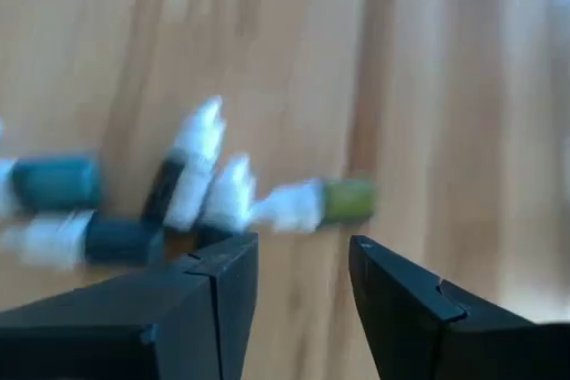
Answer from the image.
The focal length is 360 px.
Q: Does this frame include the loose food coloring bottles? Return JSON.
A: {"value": true}
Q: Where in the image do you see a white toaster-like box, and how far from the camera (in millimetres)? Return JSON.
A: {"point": null, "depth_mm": null}
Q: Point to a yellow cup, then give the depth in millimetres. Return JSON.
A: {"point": null, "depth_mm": null}
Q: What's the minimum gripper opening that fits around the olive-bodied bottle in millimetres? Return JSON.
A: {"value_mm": 21}
